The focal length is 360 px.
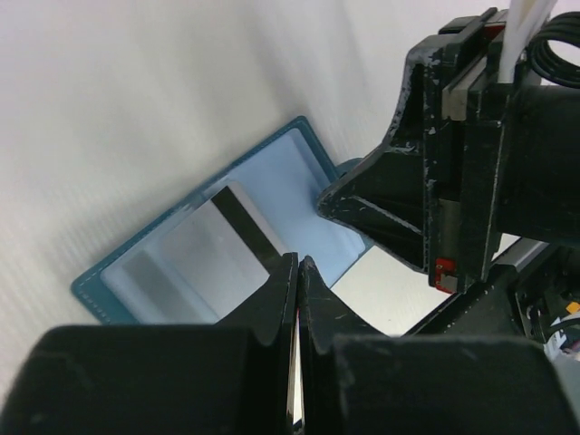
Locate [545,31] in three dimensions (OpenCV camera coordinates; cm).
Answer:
(8.2, -6.1, 11.5)

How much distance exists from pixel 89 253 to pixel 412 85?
16.2cm

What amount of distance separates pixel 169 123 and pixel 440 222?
14.1cm

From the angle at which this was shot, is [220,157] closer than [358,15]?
Yes

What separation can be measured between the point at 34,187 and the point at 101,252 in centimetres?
4.1

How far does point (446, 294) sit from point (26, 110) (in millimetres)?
308

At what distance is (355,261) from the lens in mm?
248

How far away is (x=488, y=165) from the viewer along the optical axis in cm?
11.2

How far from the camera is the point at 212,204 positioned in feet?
0.622

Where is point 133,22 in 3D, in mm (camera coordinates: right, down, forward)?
(-80, -97, 174)

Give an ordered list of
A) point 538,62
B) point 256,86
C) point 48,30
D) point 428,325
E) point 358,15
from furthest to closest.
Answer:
point 428,325 → point 358,15 → point 256,86 → point 48,30 → point 538,62

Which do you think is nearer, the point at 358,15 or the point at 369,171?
the point at 369,171

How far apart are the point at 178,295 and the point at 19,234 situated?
2.96 inches

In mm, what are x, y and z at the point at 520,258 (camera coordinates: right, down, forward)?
(224, 40, 348)

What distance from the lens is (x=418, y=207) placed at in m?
0.163

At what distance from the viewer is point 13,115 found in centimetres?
15.3

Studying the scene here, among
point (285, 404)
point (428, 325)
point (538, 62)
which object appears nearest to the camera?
point (285, 404)

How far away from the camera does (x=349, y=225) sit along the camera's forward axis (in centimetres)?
20.5

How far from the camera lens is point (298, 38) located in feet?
0.717

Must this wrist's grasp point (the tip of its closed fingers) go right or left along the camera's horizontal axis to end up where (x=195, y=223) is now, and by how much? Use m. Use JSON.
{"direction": "left", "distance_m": 0.053}

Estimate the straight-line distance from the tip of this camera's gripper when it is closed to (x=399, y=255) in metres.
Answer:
0.060

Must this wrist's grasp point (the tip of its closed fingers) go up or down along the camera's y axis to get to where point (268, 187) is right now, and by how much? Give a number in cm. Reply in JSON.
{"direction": "up", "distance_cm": 3.7}

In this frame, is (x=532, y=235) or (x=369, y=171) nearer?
(x=532, y=235)

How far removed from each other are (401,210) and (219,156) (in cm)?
10.2

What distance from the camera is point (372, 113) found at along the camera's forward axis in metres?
0.249

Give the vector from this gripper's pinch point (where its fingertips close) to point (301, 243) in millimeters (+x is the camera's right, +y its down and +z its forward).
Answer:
(3, -4, 70)

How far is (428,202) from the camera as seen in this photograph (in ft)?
0.462
